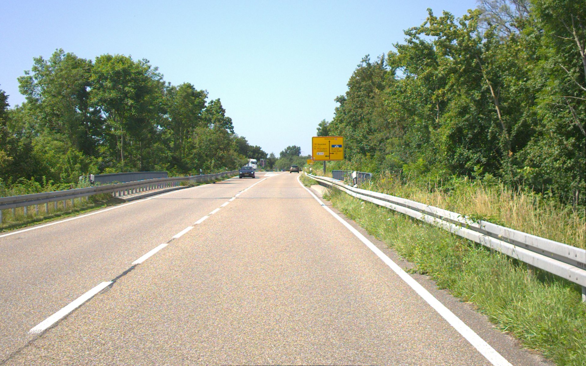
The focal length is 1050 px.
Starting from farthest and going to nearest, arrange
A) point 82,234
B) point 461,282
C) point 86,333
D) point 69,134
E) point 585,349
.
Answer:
point 69,134 → point 82,234 → point 461,282 → point 86,333 → point 585,349

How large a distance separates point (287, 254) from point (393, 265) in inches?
96.1

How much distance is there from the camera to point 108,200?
1532 inches

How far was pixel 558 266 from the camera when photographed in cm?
985

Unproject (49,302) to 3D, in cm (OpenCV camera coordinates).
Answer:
(-263, 133, 1140)

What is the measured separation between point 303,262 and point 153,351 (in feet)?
24.3

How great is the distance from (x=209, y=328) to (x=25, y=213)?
19.1 meters

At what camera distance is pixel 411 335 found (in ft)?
30.1

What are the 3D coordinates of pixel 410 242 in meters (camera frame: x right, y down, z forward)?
(1.98, 1.05, 17.31)

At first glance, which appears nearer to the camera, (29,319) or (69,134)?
(29,319)

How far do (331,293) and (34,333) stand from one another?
4.04m

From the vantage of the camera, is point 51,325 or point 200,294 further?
point 200,294

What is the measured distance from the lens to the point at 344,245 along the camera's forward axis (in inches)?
746

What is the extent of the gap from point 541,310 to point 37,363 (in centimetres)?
423

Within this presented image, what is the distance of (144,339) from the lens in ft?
29.5

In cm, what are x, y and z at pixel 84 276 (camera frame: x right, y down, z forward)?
(-277, 130, 1403)

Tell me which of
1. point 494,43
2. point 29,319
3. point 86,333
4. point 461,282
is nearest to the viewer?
point 86,333

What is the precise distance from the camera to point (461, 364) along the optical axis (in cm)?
786

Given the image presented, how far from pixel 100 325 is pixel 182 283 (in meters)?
3.46

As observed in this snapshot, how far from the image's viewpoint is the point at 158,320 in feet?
33.1

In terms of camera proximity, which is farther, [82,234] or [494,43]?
[494,43]

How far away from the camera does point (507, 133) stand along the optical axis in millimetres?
34956

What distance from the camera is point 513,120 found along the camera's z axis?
38279 mm
